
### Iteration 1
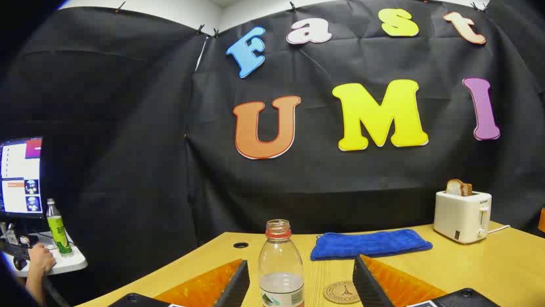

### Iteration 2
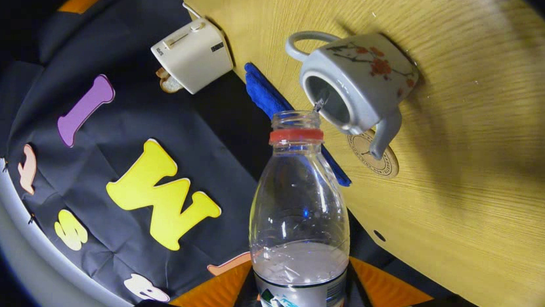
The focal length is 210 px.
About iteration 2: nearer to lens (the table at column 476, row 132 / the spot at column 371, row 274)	the spot at column 371, row 274
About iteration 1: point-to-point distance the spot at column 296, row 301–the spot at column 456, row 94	0.86 meters
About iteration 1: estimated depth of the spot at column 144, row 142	0.77 meters
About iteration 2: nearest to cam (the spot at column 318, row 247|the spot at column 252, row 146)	the spot at column 318, row 247
